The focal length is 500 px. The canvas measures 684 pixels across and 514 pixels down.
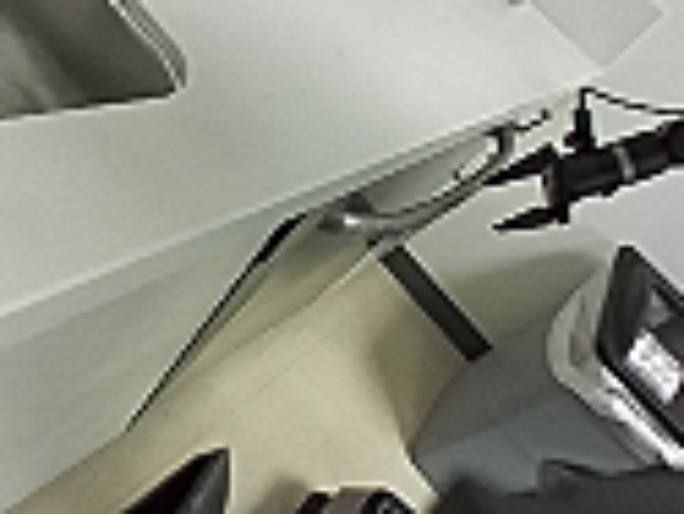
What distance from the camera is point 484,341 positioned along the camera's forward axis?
1772mm

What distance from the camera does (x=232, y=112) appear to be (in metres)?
0.37

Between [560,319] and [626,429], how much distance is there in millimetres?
308

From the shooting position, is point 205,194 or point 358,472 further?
point 358,472

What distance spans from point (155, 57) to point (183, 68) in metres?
0.03

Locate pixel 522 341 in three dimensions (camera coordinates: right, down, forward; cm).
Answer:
(49.8, 23.7, 142.9)

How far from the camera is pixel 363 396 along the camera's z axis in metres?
1.46

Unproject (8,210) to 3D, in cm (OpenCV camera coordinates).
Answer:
(-16.1, -2.2, 22.7)

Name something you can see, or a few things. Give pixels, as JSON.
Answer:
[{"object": "dishwasher", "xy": [292, 292]}]

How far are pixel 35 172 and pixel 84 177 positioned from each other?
0.080 ft

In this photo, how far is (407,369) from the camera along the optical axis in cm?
163.5

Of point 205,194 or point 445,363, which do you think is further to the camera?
point 445,363

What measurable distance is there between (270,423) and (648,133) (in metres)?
0.99

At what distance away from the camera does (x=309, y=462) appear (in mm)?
1238

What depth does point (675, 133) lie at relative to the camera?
0.68 meters

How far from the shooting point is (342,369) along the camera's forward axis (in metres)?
1.48

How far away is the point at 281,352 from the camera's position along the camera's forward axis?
138.7 centimetres

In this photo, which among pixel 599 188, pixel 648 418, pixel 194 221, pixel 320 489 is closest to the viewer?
pixel 194 221
